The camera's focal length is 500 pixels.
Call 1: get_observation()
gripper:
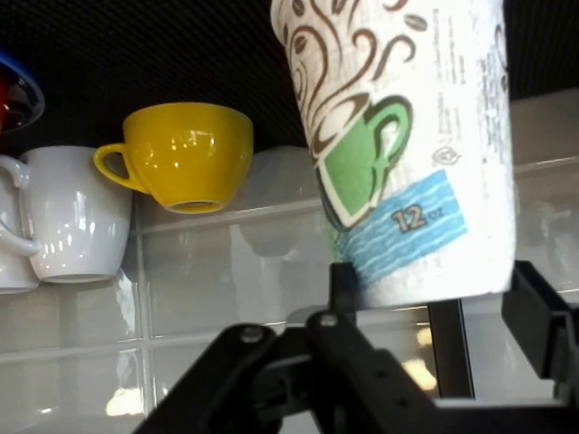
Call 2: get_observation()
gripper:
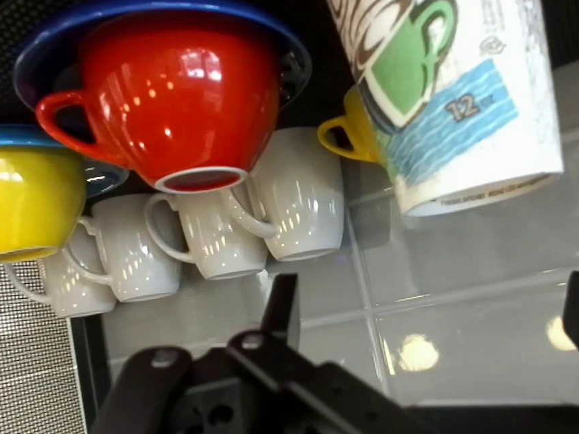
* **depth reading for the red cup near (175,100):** 21.5 centimeters
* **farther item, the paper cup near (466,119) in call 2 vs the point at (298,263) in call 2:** the point at (298,263) in call 2
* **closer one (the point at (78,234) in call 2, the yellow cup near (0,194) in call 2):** the yellow cup near (0,194) in call 2
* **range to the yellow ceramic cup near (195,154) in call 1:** 34.7 centimeters
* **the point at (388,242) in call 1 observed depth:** 14.9 centimeters
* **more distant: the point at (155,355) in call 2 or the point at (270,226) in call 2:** the point at (270,226) in call 2
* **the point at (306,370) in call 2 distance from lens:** 9.7 centimeters
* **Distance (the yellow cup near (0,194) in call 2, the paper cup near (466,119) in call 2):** 26.8 centimeters
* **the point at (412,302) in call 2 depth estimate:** 43.1 centimeters
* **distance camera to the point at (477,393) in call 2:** 40.1 centimeters
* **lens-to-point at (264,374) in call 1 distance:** 11.1 centimeters
